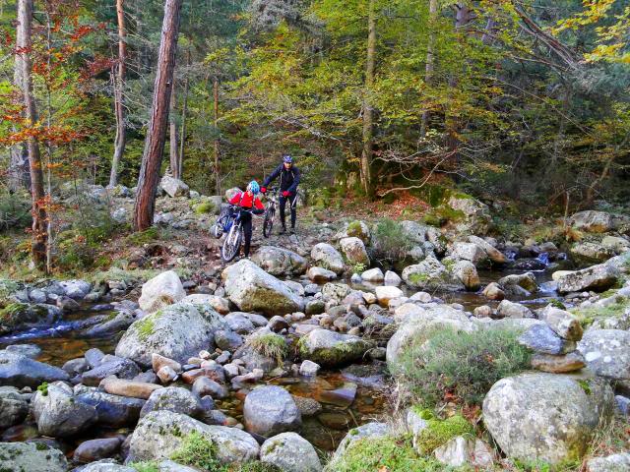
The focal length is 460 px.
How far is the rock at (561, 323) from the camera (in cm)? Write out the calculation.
Edge pixels: (543, 308), (581, 337)
True span ≈ 39.7 cm
Span in pixels = sqrt((581 - 543)^2 + (337 - 308)^2) = 48 px
Distance from the camera = focal length * true span / span in pixels = 460 * 39.7 / 48 = 380.5 cm
